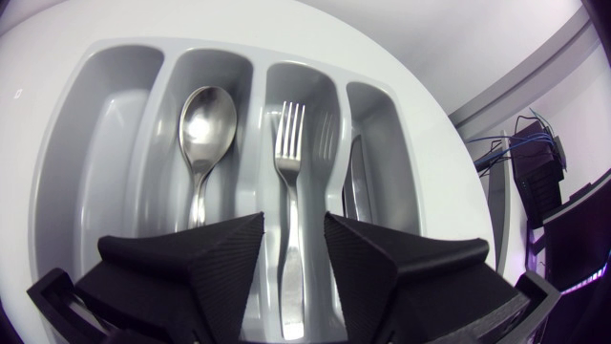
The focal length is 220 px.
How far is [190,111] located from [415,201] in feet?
0.61

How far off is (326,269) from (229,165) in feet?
0.34

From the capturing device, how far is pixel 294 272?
0.15m

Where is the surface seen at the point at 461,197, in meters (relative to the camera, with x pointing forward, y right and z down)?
(0.275, 0.267, 0.059)

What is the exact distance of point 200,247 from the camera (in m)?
0.06

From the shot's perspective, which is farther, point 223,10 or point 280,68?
point 223,10

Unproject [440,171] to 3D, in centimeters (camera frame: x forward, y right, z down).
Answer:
(27.2, 21.4, 1.6)

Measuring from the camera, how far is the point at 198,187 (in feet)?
0.46

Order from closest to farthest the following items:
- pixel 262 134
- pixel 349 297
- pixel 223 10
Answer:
pixel 349 297, pixel 262 134, pixel 223 10

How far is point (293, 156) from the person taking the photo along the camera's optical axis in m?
0.18

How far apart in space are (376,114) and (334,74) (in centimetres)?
6.5

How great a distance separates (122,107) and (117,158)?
1.96 inches

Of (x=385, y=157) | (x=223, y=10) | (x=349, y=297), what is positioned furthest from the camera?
(x=223, y=10)

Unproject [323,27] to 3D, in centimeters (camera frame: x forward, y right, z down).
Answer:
(30.4, 4.3, -21.7)

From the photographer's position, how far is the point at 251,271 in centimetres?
10.6

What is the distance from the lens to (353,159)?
0.21 metres

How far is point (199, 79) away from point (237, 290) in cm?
14.5

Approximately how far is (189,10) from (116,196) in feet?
0.84

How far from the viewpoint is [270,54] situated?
0.15 m

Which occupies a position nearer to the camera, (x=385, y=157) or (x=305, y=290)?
(x=305, y=290)

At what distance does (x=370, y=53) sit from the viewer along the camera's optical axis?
32.2 centimetres

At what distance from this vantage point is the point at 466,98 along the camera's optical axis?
60.1cm

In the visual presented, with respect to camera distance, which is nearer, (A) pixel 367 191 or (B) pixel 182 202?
(B) pixel 182 202
